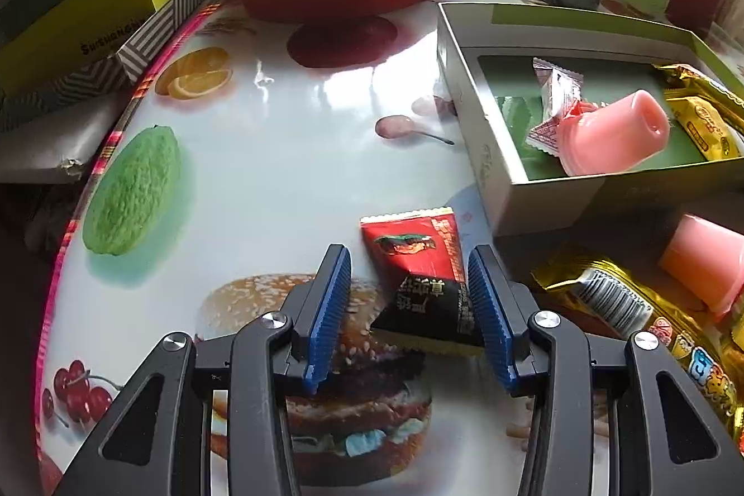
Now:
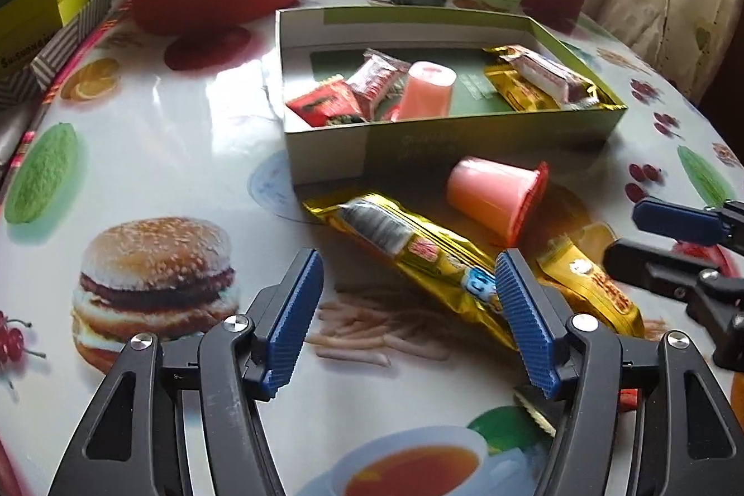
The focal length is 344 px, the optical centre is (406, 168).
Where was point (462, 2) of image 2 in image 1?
[608, 4]
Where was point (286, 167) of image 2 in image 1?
[481, 212]
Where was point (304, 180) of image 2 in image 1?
[506, 232]
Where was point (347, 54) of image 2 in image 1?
[515, 60]
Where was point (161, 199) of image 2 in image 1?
[308, 246]
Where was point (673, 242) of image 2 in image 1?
out of view
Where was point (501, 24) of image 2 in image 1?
[663, 37]
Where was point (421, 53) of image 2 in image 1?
[591, 65]
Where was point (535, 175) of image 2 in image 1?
out of view
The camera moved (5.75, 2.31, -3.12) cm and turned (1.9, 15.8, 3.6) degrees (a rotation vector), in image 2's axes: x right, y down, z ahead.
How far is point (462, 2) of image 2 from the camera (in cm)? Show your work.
In image 1: (608, 4)
Lens distortion: too large to triangulate
Depth: about 41.5 cm
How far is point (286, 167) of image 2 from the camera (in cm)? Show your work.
In image 1: (481, 212)
Lens distortion: small
Without the rotation = (481, 212) rotated by (-1.9, -15.8, -3.6) degrees = (388, 221)
Shift in x = 388 - 286 = 102 px
Pixels from centre = 388 - 406 = -18 px
Depth = (focal length * move right - pixels from centre * move ahead) / shift = (344 * 5.75 - (-18) * (-3.12)) / 102 = (1978 - 56.16) / 102 = 1921.84 / 102 = 18.8 cm
